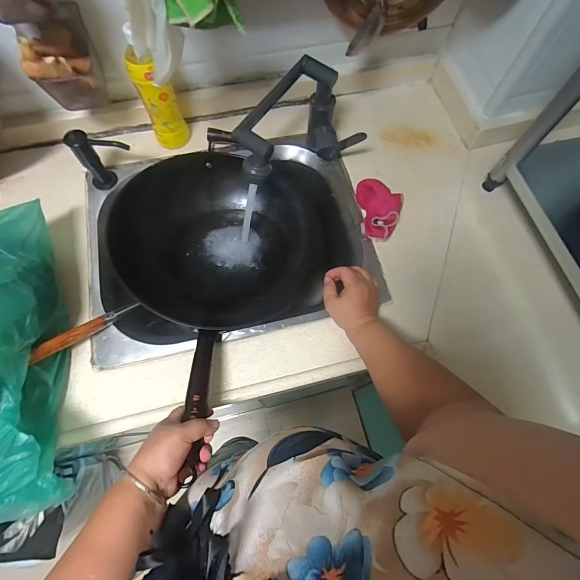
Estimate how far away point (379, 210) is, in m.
0.614
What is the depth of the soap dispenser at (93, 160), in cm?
62.0
